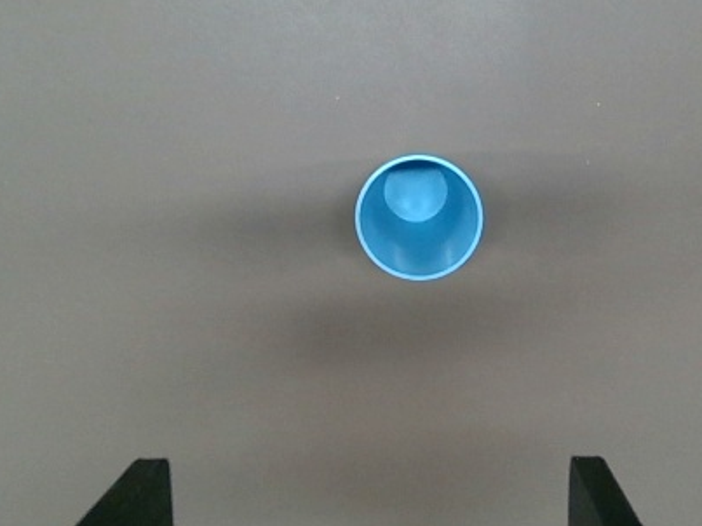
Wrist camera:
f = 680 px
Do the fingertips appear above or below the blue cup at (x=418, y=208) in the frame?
below

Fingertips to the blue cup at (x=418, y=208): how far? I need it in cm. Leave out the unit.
36.1

